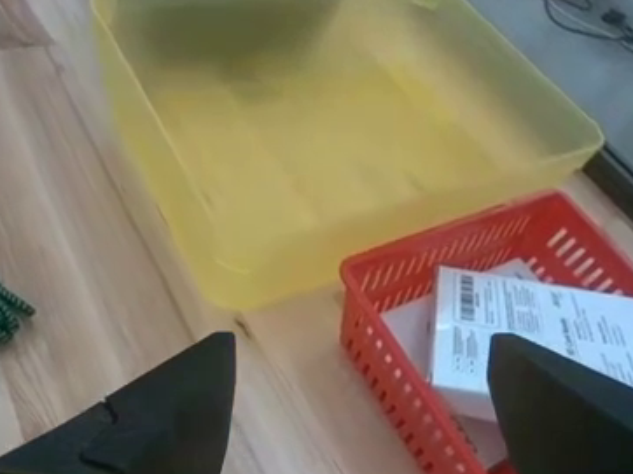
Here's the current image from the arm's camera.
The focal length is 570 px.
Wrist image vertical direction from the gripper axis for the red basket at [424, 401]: down
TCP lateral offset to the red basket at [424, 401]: right by 33 mm
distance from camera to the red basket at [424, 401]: 218 mm
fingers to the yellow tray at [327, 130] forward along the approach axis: 290 mm
